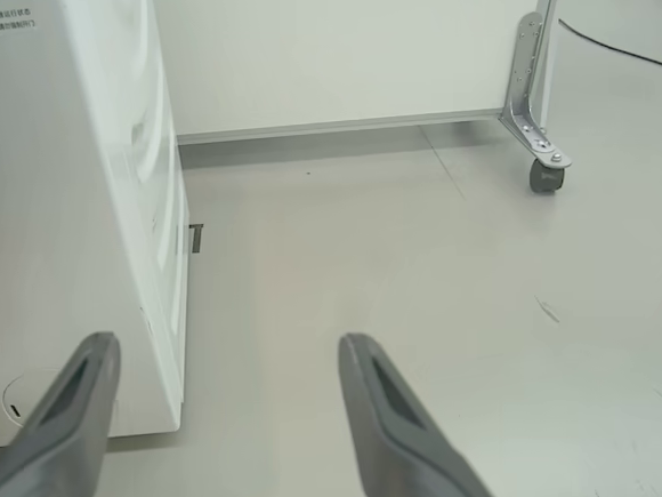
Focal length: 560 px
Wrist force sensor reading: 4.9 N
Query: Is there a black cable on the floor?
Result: Yes, a thin black cable is at the top right.
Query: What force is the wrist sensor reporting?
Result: The wrist sensor is reporting 4.9 N.
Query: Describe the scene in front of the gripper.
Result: The gripper's two grey fingers point out over a smooth, pale floor that is mostly empty. A white appliance stands on the left, and a white panel on a metal stand is at the back. There are a few dark marks and scratches on the floor.
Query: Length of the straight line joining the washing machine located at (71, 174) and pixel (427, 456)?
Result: 34.7 centimeters
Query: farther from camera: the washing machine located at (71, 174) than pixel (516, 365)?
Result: no
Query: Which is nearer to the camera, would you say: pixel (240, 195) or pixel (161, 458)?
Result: pixel (161, 458)
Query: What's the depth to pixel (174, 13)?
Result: 88.8 centimeters
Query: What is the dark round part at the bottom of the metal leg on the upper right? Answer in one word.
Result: Wheel
